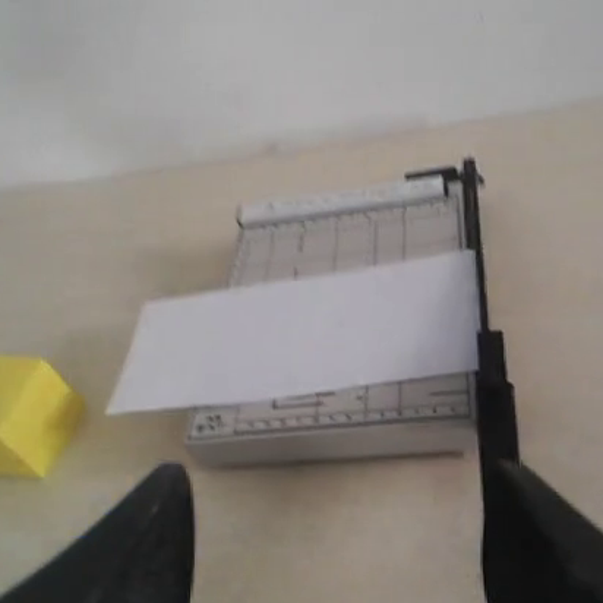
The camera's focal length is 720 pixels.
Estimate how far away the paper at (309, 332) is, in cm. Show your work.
Real size ≈ 23.9 cm
Endpoints: (128, 358), (477, 309)
Apparent size = sqrt((477 - 128)^2 + (358 - 309)^2) = 352 px
Depth = focal length * real size / apparent size = 720 * 23.9 / 352 = 48.9 cm
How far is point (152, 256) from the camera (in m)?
0.646
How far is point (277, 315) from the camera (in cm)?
49.4
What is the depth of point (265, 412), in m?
0.438
